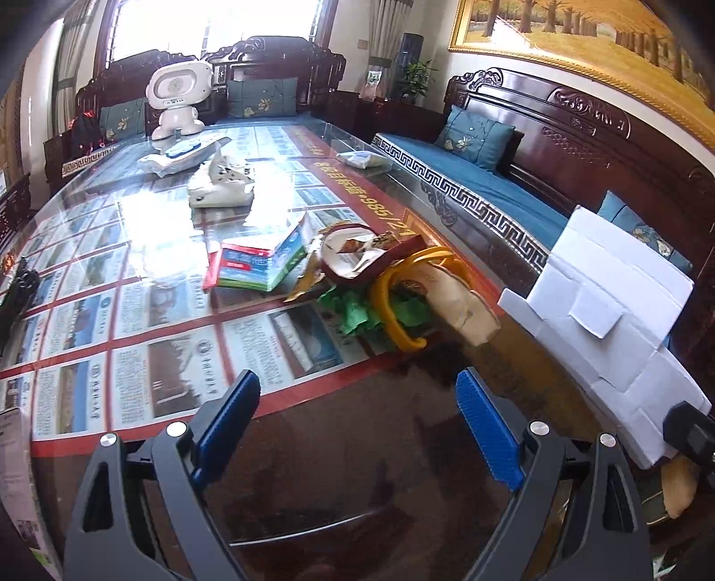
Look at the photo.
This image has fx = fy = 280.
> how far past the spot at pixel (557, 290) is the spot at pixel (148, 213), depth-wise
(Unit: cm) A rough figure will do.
19 cm
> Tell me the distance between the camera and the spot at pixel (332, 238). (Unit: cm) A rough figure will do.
25 cm
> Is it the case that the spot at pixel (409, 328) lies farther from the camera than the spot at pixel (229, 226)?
no
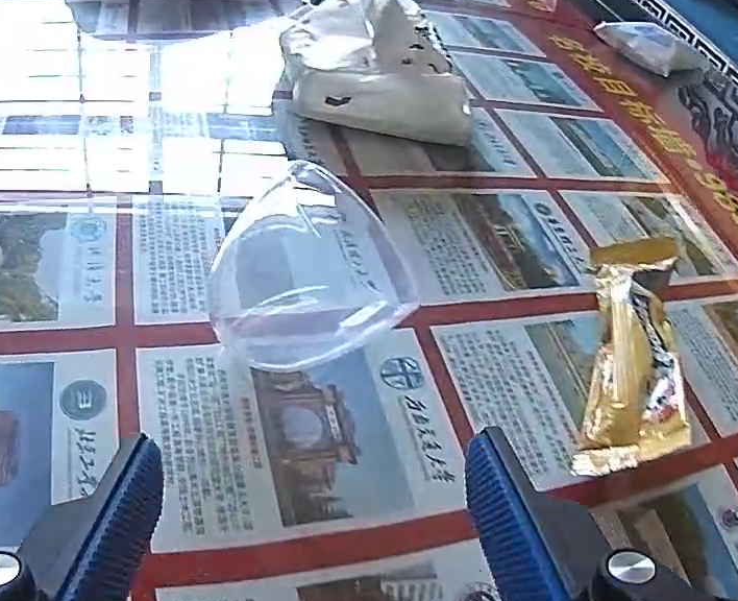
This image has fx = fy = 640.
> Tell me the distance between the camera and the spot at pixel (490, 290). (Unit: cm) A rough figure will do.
26 cm
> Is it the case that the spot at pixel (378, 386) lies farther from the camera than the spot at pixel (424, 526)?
yes
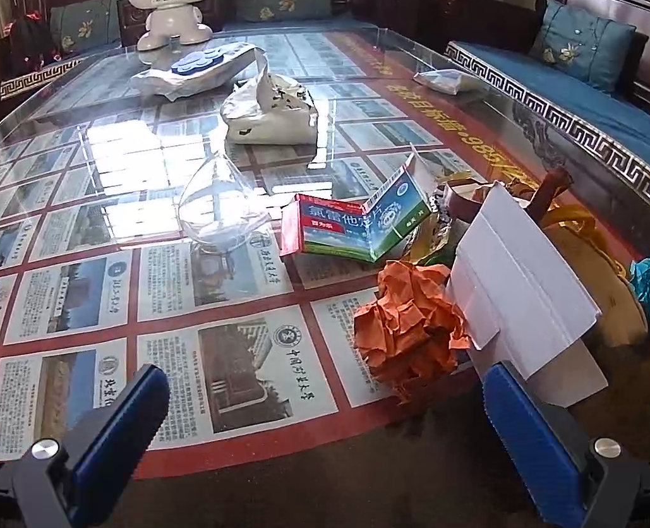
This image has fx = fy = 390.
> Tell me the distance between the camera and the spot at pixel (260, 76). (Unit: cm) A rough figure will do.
35 cm
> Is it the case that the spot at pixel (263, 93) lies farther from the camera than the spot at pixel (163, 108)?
no
